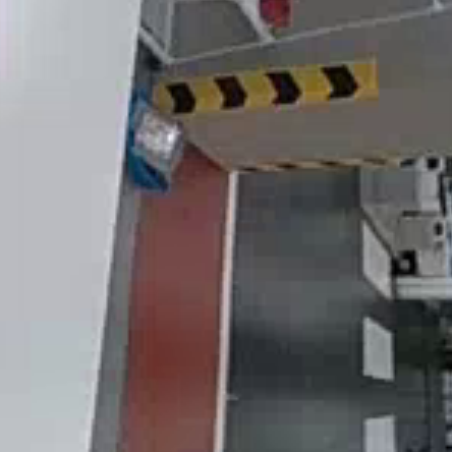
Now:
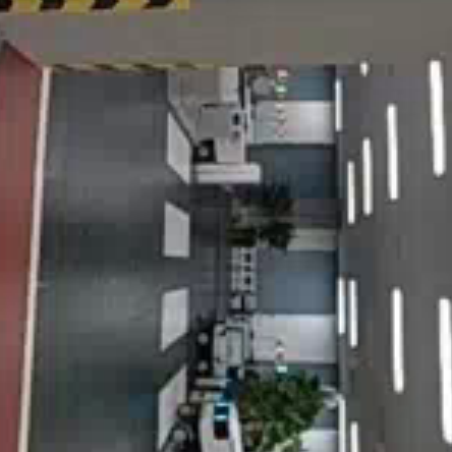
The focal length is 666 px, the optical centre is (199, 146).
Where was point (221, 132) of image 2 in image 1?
[423, 243]
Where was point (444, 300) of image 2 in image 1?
out of view
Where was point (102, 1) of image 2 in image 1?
[284, 95]
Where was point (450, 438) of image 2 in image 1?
out of view
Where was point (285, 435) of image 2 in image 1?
out of view
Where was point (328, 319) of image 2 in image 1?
out of view
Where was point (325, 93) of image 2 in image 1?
out of view
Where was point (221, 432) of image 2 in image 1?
out of view
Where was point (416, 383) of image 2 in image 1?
out of view
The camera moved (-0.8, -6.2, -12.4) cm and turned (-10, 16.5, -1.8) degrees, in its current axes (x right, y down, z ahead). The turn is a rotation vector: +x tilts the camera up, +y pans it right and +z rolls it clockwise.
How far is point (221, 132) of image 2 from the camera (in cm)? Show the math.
Match in image 1: (423, 243)
Lens distortion: small
Without the rotation = (423, 243) rotated by (10, -16.5, 1.8) degrees = (221, 127)
Parallax in y = 127 − 132 = -5 px, too small to triangulate
Depth by eye ≈ 906.5 cm
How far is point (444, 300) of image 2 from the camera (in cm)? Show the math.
Match in image 1: out of view, so can't triangulate
Depth by eye ≈ 613.5 cm
